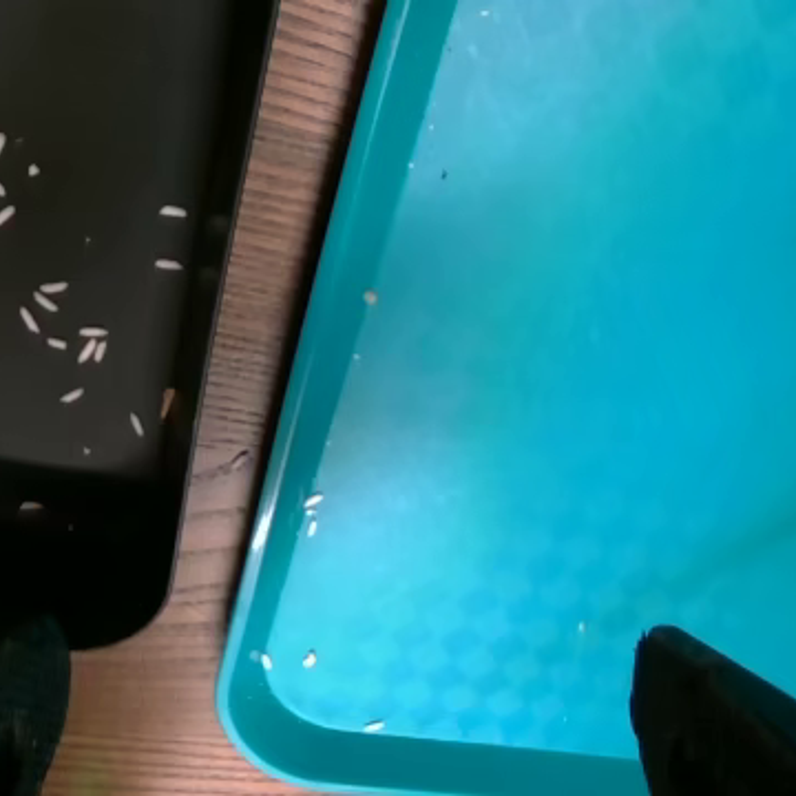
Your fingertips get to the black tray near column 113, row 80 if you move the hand 0.05 m left, 0.07 m up and 0.11 m forward.
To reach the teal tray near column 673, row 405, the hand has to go right.
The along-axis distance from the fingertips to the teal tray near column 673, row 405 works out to 0.12 m.
